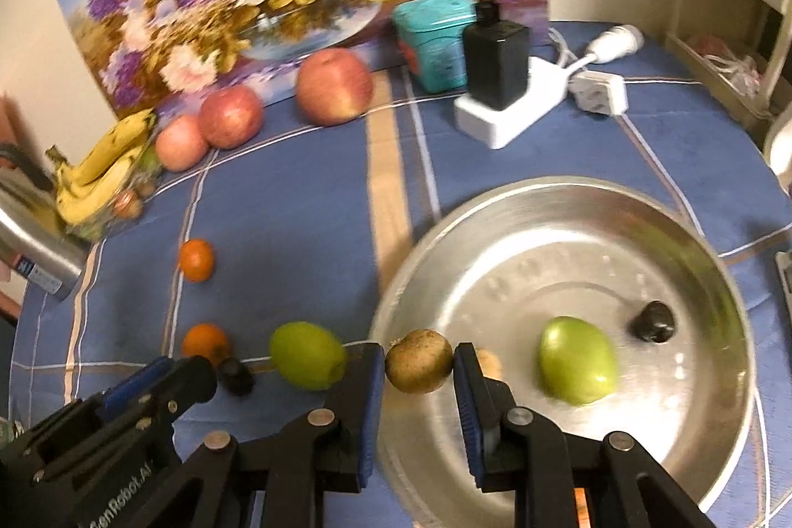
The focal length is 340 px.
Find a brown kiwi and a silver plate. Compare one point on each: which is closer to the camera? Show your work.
Brown kiwi: at (420, 368), depth ~ 11.8 cm
Silver plate: at (528, 196), depth ~ 20.1 cm
Comparison: 11.8 < 20.1
Closer to the camera: brown kiwi
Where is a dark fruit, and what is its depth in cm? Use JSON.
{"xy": [653, 322], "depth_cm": 16.0}
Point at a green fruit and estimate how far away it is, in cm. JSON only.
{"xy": [577, 359], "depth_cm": 14.8}
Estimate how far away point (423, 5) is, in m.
0.252
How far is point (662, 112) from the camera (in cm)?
25.6
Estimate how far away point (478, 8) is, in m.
0.182
